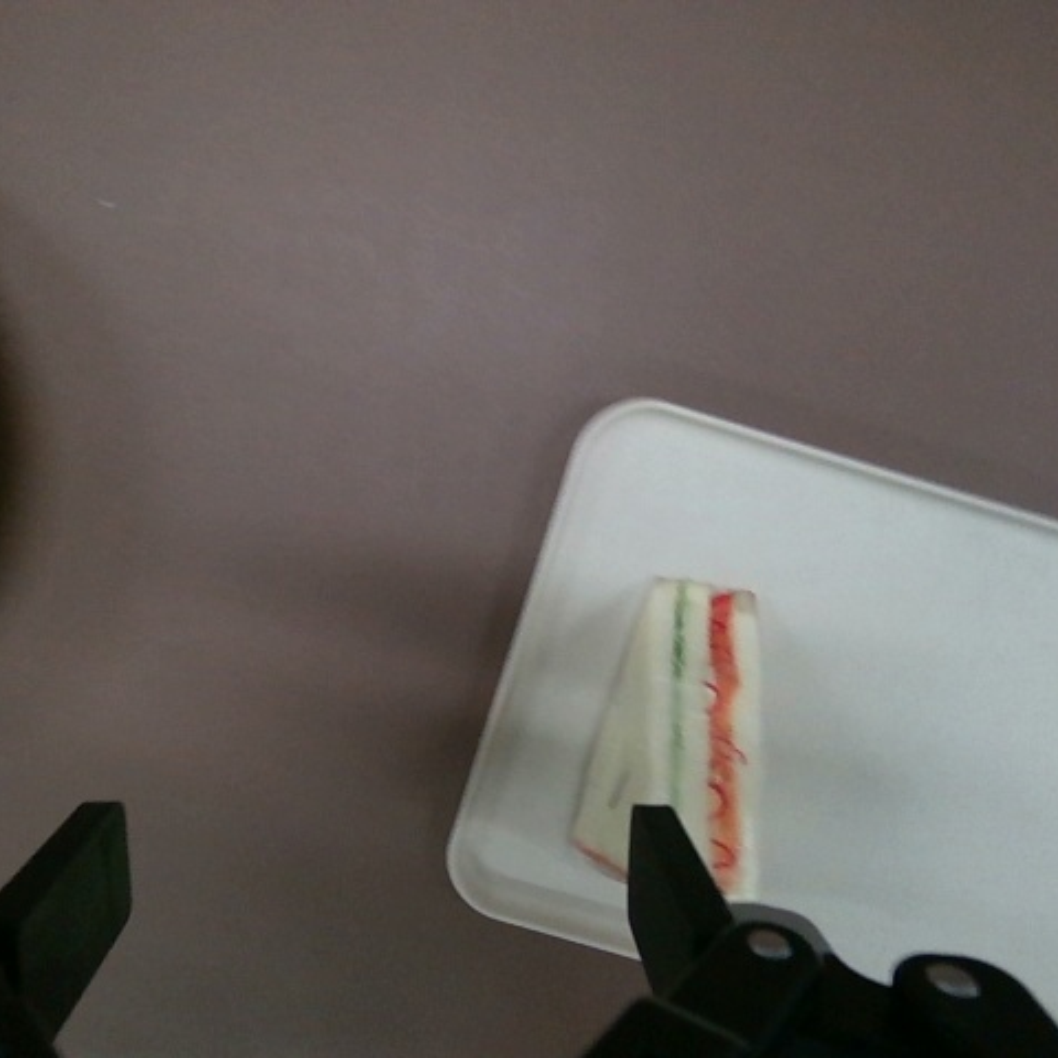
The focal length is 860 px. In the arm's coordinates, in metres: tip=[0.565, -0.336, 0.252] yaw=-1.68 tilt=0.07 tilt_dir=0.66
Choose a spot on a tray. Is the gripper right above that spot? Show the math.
Tray: at (929, 686)
Where the gripper would land: (445, 586)
Error right in the picture ≈ 0.232 m
Error up in the picture ≈ -0.048 m
Picture right, in the arm's axes = (cos(yaw), sin(yaw)) = (cos(-1.68), sin(-1.68)) = (-0.109, -0.994)
Picture up, in the arm's axes = (-sin(yaw), cos(yaw)) = (0.994, -0.109)
Move = error right * picture right + error up * picture up = 0.232 * (-0.109, -0.994) + (-0.048) * (0.994, -0.109) = (-0.073, -0.225) m
Goal = tip + move = (0.565, -0.336) + (-0.073, -0.225) = (0.492, -0.561) m
Length of the move = sqrt((-0.073)^2 + (-0.225)^2) = 0.237 m
Lined up (within 0.02 m)? 0.237 >= 0.02, so no
